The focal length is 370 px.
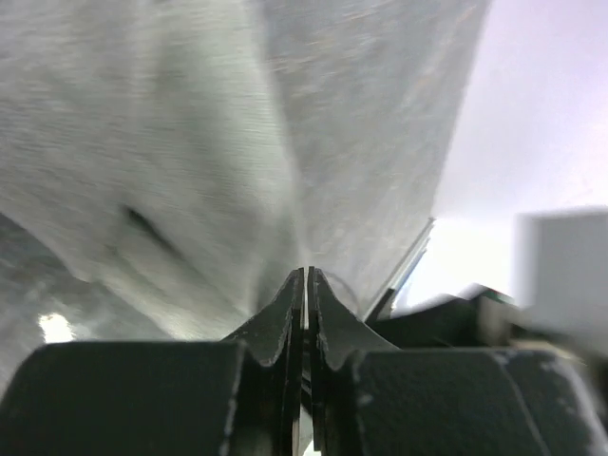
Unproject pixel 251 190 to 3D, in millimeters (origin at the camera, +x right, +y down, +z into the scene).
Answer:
(-27, -18, 170)

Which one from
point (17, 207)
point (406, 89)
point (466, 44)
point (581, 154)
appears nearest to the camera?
point (17, 207)

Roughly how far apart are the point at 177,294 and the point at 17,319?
0.059 metres

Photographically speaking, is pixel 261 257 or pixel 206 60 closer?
pixel 206 60

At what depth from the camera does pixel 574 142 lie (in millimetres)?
519

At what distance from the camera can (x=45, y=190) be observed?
0.100 m

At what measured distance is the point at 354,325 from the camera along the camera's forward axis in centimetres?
9.0

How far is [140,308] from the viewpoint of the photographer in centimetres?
14.5

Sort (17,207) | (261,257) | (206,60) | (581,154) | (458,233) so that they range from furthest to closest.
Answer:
(458,233), (581,154), (261,257), (206,60), (17,207)

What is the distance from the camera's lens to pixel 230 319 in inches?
7.70

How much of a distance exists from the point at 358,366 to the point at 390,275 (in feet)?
1.759

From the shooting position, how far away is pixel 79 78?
9.8 cm

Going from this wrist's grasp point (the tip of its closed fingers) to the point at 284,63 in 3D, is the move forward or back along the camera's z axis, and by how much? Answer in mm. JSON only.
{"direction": "forward", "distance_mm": 18}

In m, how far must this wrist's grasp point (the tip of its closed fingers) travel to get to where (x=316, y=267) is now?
0.139

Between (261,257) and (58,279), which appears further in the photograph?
(261,257)

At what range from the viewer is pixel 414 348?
0.462 ft

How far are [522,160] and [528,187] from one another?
1.90 inches

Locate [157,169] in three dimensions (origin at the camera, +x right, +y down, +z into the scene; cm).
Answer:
(-5.2, -2.1, 12.7)

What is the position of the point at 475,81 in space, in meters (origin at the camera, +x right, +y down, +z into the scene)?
(0.243, -0.217, 0.540)

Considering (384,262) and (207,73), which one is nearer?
(207,73)

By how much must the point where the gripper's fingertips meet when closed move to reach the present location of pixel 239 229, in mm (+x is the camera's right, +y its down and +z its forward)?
(-31, -19, 24)

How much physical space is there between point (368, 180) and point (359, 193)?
0.053ft

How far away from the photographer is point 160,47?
114 millimetres

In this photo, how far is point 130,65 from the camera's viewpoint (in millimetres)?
109

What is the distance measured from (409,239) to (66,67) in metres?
0.536

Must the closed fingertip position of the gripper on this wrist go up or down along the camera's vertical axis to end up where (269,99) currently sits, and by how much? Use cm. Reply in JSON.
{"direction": "up", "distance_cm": 7.6}

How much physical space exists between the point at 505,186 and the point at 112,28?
0.626m
